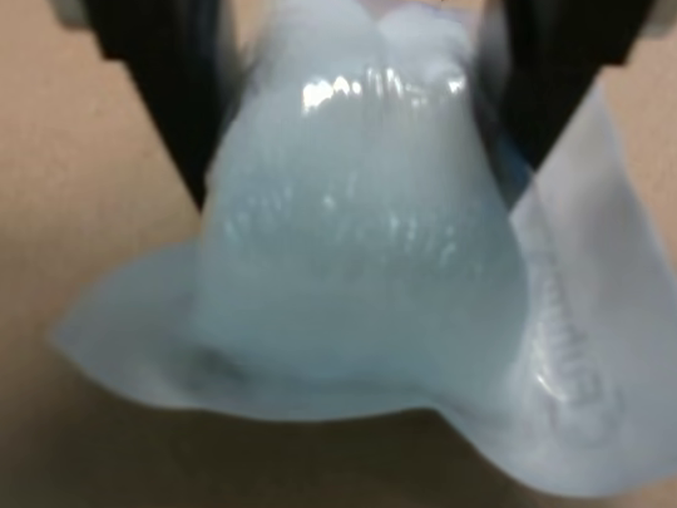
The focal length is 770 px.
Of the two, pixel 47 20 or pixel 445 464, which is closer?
pixel 445 464

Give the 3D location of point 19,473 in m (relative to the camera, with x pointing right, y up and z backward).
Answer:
(-0.039, -0.027, -0.094)

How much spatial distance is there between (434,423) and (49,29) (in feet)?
0.35

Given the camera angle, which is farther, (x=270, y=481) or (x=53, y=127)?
(x=53, y=127)

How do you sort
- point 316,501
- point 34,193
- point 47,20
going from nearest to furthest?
point 316,501 → point 34,193 → point 47,20

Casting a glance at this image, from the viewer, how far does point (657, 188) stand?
14.7 centimetres

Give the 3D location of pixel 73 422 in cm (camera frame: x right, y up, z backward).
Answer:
(-3.4, -2.2, -9.9)

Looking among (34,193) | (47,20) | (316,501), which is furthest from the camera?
(47,20)

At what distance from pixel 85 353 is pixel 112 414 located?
0.033 ft

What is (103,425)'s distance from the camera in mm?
100

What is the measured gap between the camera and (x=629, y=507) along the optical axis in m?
0.10

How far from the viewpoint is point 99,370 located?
104mm

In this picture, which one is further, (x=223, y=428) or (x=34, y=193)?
(x=34, y=193)

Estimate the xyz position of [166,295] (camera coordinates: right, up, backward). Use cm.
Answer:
(-2.5, -0.6, -11.1)

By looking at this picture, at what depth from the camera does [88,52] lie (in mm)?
150

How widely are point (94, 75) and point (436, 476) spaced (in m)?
0.10

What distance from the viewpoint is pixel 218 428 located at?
0.331 feet

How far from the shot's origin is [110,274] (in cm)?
11.5

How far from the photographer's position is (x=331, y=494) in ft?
0.33

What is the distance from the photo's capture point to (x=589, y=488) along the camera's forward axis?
102 millimetres

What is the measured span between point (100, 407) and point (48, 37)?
3.29 inches
